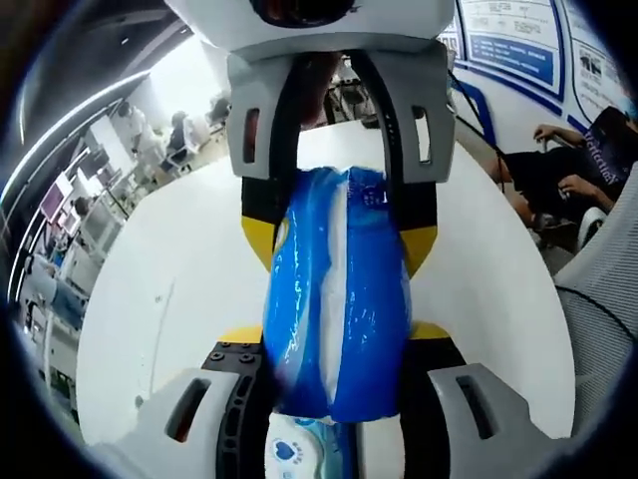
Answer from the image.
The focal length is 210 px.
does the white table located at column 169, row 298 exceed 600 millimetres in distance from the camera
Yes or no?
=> No.
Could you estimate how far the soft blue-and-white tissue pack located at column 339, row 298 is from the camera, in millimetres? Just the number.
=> 80
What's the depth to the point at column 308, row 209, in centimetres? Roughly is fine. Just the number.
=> 10
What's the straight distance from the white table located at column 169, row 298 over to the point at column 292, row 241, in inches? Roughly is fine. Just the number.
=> 13
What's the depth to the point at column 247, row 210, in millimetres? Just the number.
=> 106
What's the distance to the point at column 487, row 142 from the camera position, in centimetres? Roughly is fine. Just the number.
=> 144
